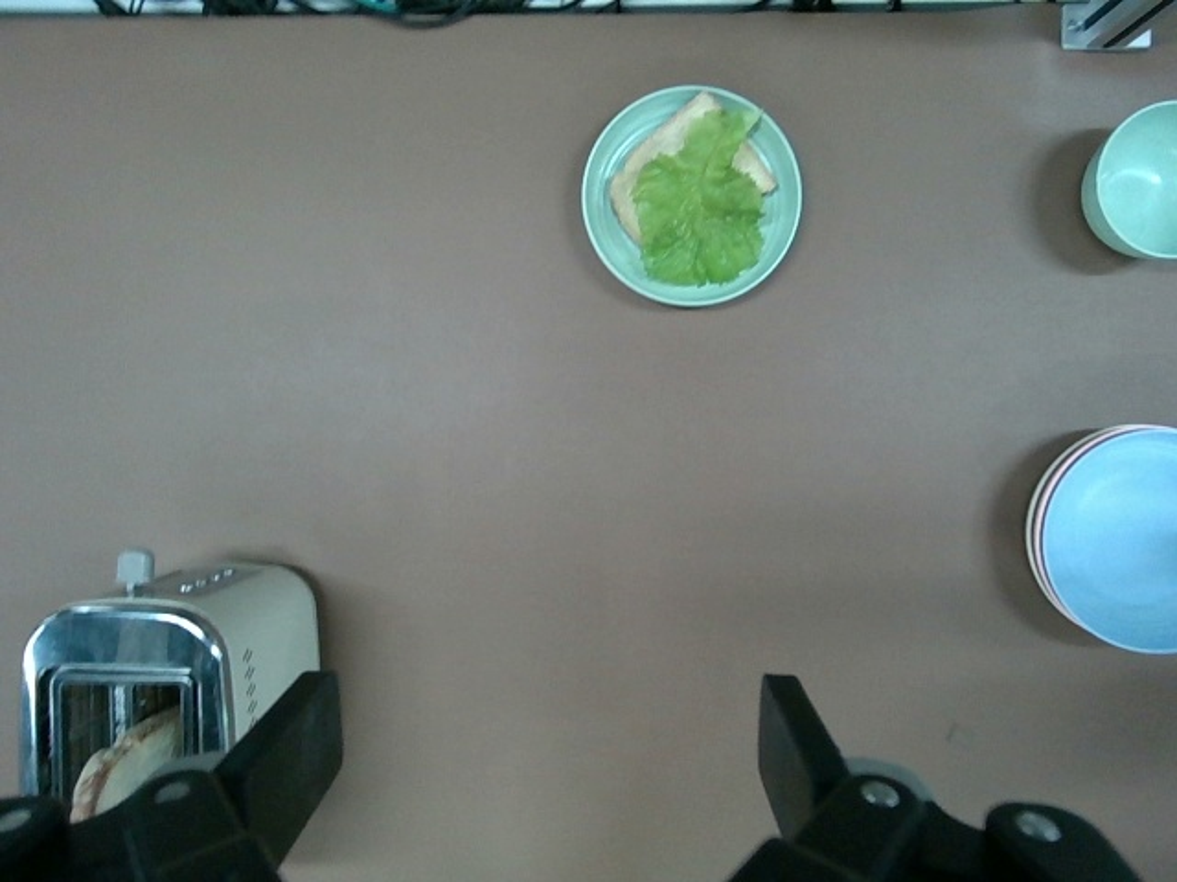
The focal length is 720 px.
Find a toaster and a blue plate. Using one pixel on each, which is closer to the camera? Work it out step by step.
Toaster: at (203, 644), depth ≈ 50.8 cm
Blue plate: at (1109, 524), depth ≈ 66.4 cm
Depths: 50.8 < 66.4
Closer to the camera: toaster
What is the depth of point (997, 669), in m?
0.679
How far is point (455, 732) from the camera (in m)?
0.683
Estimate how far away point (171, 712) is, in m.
0.529
